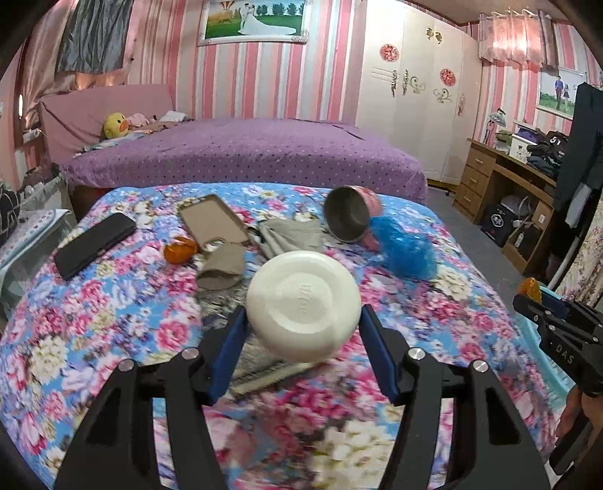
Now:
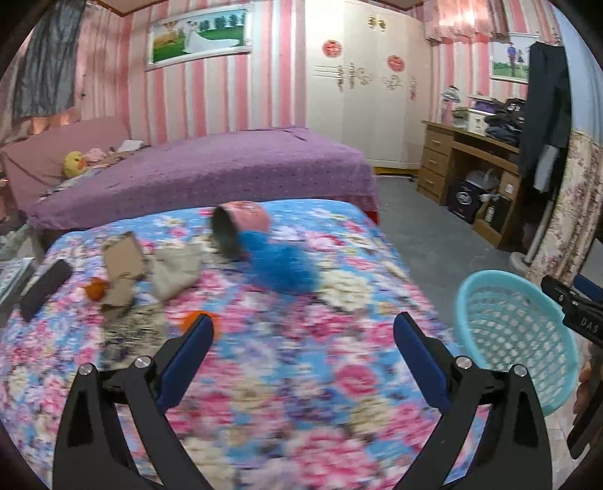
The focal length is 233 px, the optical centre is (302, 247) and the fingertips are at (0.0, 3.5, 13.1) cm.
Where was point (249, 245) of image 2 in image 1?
[385, 230]
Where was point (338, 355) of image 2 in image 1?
[459, 334]
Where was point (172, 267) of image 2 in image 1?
[293, 239]
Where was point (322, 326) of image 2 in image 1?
[441, 310]
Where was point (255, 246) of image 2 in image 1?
[393, 232]
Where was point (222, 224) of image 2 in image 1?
[335, 206]
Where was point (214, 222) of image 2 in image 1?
[327, 202]
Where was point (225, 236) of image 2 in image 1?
[335, 217]
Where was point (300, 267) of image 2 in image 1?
[431, 257]
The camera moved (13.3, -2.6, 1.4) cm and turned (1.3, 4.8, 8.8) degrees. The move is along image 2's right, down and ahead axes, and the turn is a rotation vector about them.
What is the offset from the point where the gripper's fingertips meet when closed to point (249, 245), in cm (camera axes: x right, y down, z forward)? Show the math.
Same point in image 1: (385, 230)
Lens distortion: small
With the camera's turn undone = (385, 230) rotated by (-1.3, -4.8, -8.8) degrees = (360, 225)
Disparity in x = 360 − 249 = 111 px
Pixels from centre = 360 − 302 = 58 px
Depth = (focal length × move right − pixels from centre × move ahead) ÷ disparity = (233 × 13.3 − 58 × 1.4) ÷ 111 = (3098.9 − 81.2) ÷ 111 = 3017.7 ÷ 111 = 27.2 cm
Right of the camera = (x − centre x) × depth ÷ focal length = (249 − 302) × 27.2 ÷ 233 = -6.2 cm
Down from the camera = (y − centre y) × depth ÷ focal length = (245 − 247) × 27.2 ÷ 233 = -0.2 cm
Offset = (right, down, depth) − fingertips = (-6.2, -0.2, 27.2) − (0.0, 3.5, 13.1) = (-6.2, -3.7, 14.1) cm
Between the fingers? no
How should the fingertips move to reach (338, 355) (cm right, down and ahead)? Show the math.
Same point in image 1: (459, 334)
Lens distortion: too large to triangulate
Estimated depth ≈ 19.7 cm
Right of the camera ≈ 3.4 cm
Down from the camera ≈ 9.9 cm
Offset = (right, down, depth) − fingertips = (3.4, 9.9, 19.7) − (0.0, 3.5, 13.1) = (3.4, 6.4, 6.6) cm
Between the fingers? no
